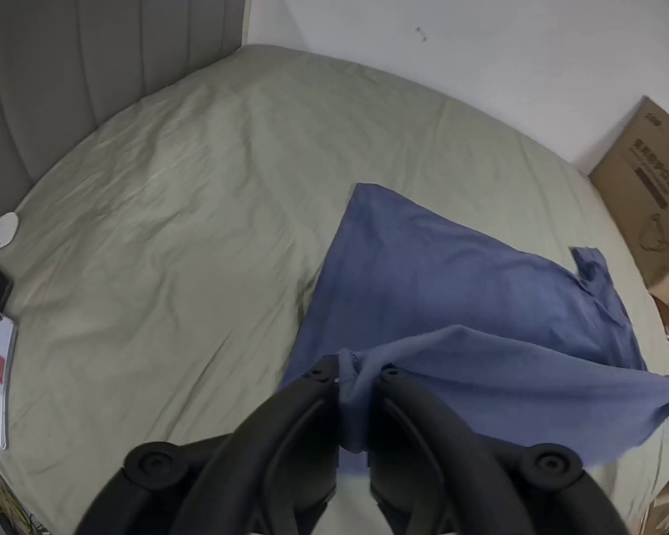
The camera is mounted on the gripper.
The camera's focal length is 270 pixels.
Can you tell me whether pixel (457, 98) or pixel (336, 256) is closer to the camera? pixel (336, 256)
Can you tell me whether pixel (287, 206) or pixel (234, 47) is closer to the camera? pixel (287, 206)
Can you tell me whether pixel (210, 106) or pixel (515, 133) is closer to the camera? pixel (210, 106)
I want to know how far pixel (203, 343) is from the camera. In cm, please. Digits only. 20.6
What's the 3D distance pixel (234, 47) to pixel (210, 106) (cm)? Digits only. 47.4
What is the Euclidean distance between pixel (457, 98) and pixel (203, 343) (cm)? Digits only. 99.4
Give an estimate of the distance between pixel (515, 133) and pixel (336, 256). In cm, please. Digits only. 86.1
